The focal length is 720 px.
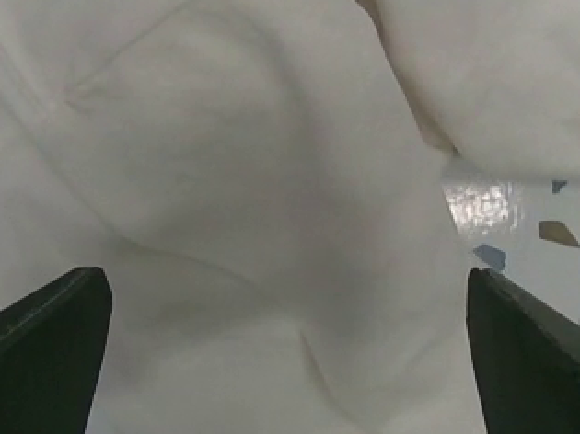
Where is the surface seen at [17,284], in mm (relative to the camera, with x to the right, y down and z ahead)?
(-78, 19, 211)

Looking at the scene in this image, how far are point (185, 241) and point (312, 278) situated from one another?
3.9 centimetres

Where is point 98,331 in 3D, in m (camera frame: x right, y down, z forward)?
(-0.038, 0.022, 0.145)

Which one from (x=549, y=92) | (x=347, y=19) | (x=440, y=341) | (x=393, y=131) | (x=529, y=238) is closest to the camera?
(x=347, y=19)

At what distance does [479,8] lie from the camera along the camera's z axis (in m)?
0.190

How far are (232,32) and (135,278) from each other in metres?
0.088

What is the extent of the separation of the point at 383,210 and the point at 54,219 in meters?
0.091

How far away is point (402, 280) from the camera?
0.670ft

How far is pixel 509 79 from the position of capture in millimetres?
201

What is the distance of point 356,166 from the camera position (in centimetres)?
17.5

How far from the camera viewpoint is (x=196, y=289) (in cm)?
21.5

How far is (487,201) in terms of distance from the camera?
241 mm

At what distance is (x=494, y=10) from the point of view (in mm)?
193

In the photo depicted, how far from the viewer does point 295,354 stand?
0.236 meters

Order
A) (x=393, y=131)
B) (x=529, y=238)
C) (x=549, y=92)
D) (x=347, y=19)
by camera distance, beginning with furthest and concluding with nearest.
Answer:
(x=529, y=238) → (x=549, y=92) → (x=393, y=131) → (x=347, y=19)

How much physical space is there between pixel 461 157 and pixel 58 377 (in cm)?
15.6

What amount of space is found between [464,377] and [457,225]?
0.052 meters

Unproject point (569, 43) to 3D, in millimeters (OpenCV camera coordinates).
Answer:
(81, -50, 201)

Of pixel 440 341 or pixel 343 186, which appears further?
pixel 440 341

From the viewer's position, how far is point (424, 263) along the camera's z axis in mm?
204

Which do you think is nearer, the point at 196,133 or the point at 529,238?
the point at 196,133

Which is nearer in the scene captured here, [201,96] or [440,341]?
[201,96]
